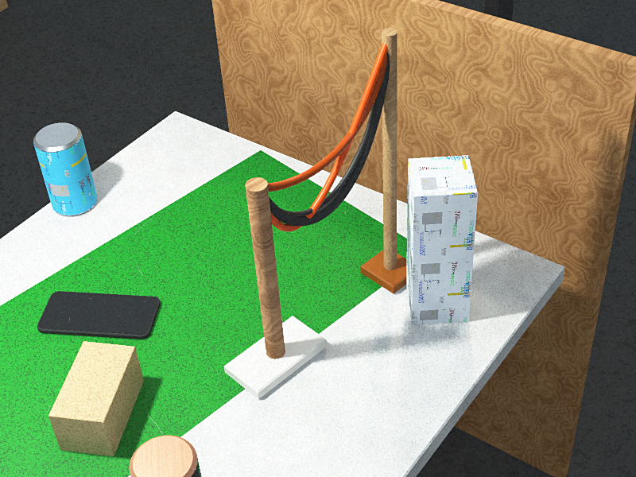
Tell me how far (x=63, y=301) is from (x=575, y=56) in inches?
28.65

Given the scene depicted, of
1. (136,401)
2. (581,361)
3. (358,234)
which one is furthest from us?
(581,361)

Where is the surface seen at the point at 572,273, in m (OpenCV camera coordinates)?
(0.379, 0.051, 1.506)

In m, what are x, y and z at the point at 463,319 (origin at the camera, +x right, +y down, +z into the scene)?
(0.181, 0.100, 1.255)

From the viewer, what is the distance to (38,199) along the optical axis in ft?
8.181

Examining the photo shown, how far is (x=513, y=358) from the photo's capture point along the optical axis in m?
1.698

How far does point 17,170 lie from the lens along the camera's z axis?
2588mm

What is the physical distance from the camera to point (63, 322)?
1282 millimetres

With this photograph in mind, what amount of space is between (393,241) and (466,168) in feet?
0.554

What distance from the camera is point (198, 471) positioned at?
983 millimetres

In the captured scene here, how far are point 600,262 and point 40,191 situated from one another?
60.22 inches

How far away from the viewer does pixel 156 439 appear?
995 millimetres

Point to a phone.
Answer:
(99, 315)

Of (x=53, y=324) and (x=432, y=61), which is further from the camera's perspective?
(x=432, y=61)

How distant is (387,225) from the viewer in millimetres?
1264

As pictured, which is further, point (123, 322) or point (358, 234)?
point (358, 234)

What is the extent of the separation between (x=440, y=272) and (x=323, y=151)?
1.753ft

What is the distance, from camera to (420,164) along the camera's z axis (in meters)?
1.165

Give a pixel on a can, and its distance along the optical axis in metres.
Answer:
(65, 168), 1.394 metres
